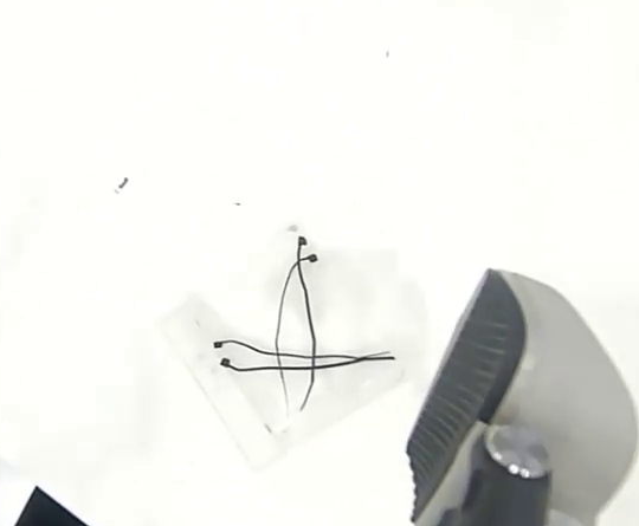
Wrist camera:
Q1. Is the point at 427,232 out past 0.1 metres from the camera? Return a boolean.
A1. true

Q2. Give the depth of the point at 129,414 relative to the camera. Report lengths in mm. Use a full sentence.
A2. The depth of the point at 129,414 is 310 millimetres.

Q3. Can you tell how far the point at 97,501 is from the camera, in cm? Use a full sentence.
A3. In this image, the depth of the point at 97,501 is roughly 31.3 centimetres.

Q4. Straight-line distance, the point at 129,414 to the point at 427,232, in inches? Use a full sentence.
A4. From the point at 129,414 to the point at 427,232 it is 8.0 inches.

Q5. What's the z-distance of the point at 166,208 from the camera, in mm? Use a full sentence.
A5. In camera coordinates, the point at 166,208 has a depth of 306 millimetres.

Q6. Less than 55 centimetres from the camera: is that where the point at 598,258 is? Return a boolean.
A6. true

